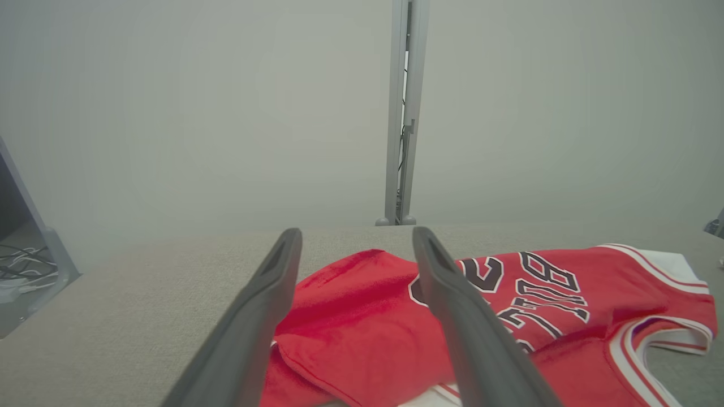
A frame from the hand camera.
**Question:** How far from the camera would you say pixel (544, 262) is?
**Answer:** 0.290 metres.

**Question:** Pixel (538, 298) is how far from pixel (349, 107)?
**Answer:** 0.539 metres.

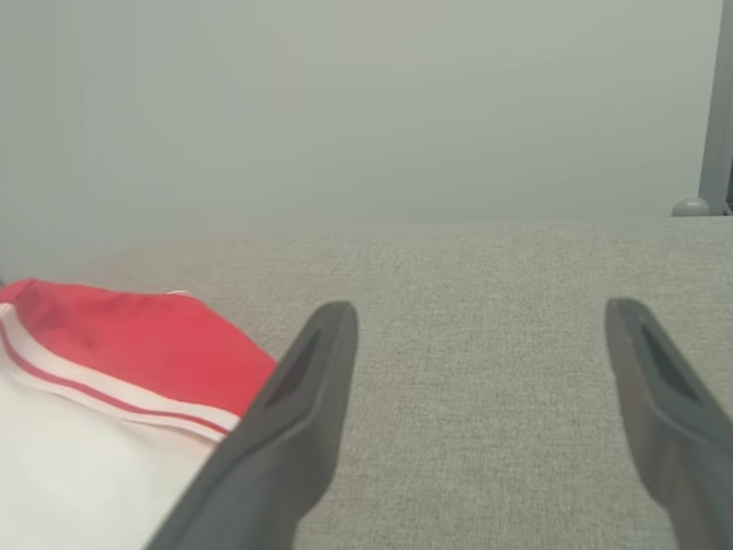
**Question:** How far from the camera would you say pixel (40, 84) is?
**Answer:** 0.778 metres.

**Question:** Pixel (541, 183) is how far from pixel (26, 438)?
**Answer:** 0.561 metres.

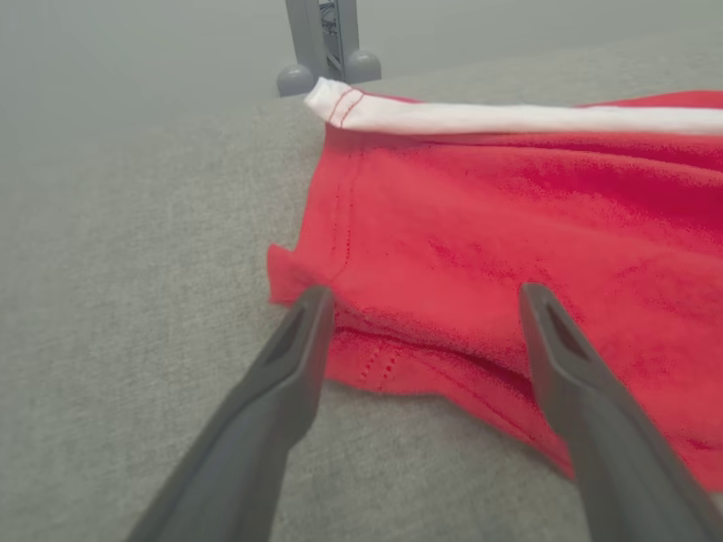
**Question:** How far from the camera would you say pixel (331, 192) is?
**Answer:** 0.165 metres.

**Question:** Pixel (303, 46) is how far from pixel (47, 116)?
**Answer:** 0.258 metres.

